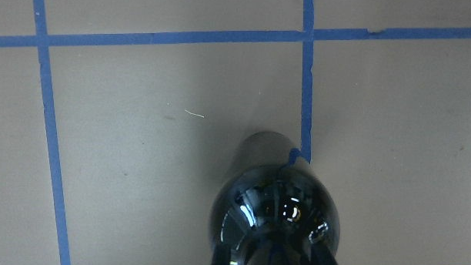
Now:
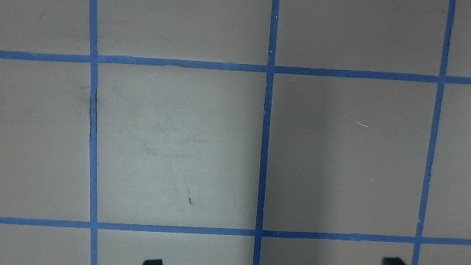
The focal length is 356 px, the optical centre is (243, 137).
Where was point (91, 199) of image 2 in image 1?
out of view
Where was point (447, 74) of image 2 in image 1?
[315, 27]
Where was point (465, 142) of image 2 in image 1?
[357, 128]
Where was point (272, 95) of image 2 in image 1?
[52, 79]
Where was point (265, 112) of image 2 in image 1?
[46, 107]
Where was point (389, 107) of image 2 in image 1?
[232, 85]
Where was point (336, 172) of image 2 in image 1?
[167, 188]
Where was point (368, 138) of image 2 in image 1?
[207, 133]
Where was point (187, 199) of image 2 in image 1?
out of view
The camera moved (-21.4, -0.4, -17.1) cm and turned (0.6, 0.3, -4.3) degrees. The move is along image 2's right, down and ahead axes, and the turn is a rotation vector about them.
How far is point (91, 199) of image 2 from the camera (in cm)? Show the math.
Match in image 1: out of view, so can't triangulate
Depth by eye ≈ 51.4 cm
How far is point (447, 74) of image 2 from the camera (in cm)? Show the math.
Match in image 1: (315, 27)
Lens distortion: small
With the camera's turn undone = (315, 27) rotated by (-0.6, -0.3, 4.3) degrees = (321, 37)
Disparity in x = 321 - 447 = -126 px
Pixels from centre = 321 - 243 = 78 px
Depth = (focal length × move right - pixels from centre × move ahead) / disparity = (356 × (-21.4) - 78 × (-17.1)) / (-126) = (-7618.4 - (-1333.8)) / (-126) = -6284.6 / (-126) = 49.9 cm
